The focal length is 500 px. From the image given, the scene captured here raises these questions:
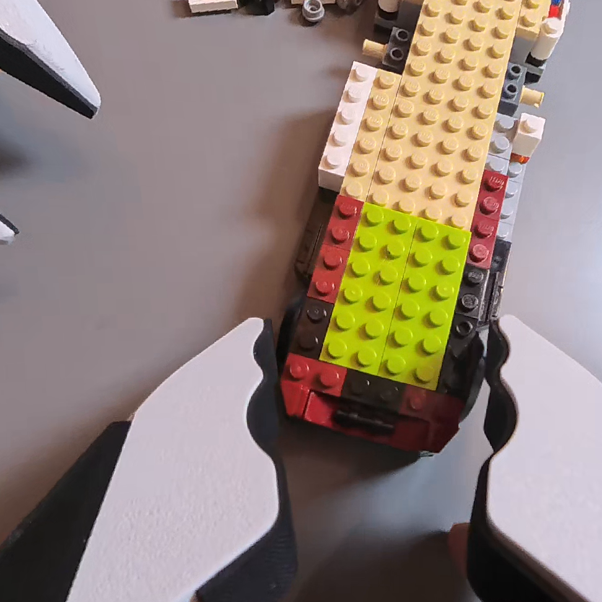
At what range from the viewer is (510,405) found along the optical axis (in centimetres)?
8.9

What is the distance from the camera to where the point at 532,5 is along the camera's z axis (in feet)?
0.555

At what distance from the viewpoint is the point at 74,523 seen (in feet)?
0.248

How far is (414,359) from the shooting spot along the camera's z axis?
130 millimetres

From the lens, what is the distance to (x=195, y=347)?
0.158 meters

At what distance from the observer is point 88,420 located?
6.02 inches

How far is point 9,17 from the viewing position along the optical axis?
144 millimetres
